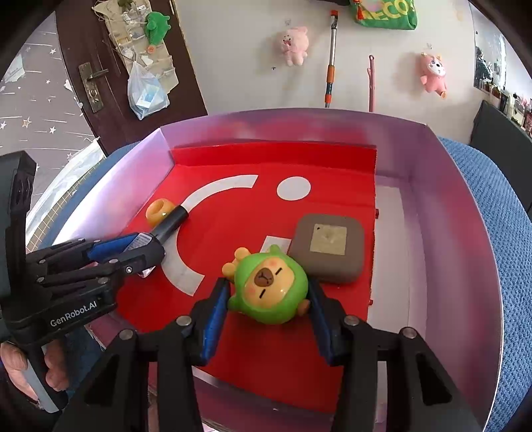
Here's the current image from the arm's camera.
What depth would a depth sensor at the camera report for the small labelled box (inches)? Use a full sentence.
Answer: The image puts the small labelled box at a depth of 4.9 inches.
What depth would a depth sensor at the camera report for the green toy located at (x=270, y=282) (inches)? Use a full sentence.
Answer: The image puts the green toy located at (x=270, y=282) at a depth of 3.8 inches.
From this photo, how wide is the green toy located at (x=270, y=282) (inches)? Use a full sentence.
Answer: To grasp the green toy located at (x=270, y=282), the gripper must open about 1.5 inches.
